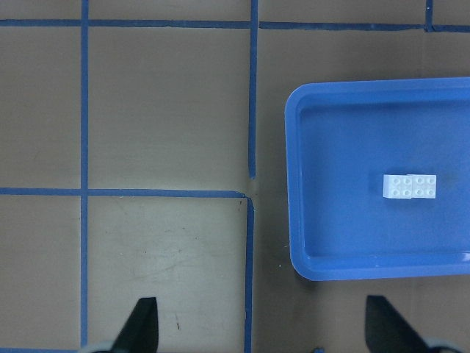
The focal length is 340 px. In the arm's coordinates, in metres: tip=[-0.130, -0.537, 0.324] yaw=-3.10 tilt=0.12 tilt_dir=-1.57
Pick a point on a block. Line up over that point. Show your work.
Block: at (397, 185)
Spot straight below the gripper: (246, 219)
Error right in the image ≈ 0.207 m
Error up in the image ≈ 0.045 m
Image right, in the arm's axes = (cos(yaw), sin(yaw)) = (cos(-3.10), sin(-3.10)) = (-0.999, -0.042)
Image up, in the arm's axes = (-sin(yaw), cos(yaw)) = (0.042, -0.999)
Move = error right × image right + error up × image up = 0.207 × (-0.999, -0.042) + 0.045 × (0.042, -0.999) = (-0.205, -0.054) m
New position = tip + move = (-0.130, -0.537) + (-0.205, -0.054) = (-0.335, -0.591) m
Distance to move = √((-0.205)² + (-0.054)²) = 0.212 m
Lined up already (within 0.02 m)? 0.212 ≥ 0.02, so no
